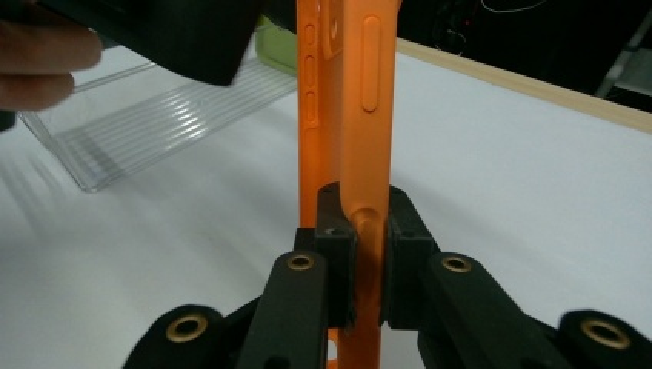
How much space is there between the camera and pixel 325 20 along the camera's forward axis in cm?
11.1

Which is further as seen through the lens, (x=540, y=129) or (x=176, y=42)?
(x=540, y=129)

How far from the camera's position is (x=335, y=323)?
7.7 cm

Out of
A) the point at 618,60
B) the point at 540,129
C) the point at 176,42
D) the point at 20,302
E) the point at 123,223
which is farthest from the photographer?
the point at 618,60

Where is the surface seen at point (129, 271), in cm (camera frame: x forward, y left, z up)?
(19.7, 11.6, -5.2)

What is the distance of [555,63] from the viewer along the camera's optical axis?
128.2cm

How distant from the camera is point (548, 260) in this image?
20.1cm

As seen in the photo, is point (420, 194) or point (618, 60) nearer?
point (420, 194)

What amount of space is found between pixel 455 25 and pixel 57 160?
1.675 m

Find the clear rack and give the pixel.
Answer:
(145, 116)

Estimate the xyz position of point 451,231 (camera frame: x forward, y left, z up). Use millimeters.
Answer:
(218, -82, -31)

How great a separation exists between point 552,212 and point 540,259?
4.6 cm

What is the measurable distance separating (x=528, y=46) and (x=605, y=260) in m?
1.411

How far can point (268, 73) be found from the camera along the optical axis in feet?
1.248

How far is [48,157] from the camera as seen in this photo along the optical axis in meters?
0.275

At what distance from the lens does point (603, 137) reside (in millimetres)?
295

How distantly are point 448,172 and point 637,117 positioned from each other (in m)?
0.273

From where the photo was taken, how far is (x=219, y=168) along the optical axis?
0.264 metres
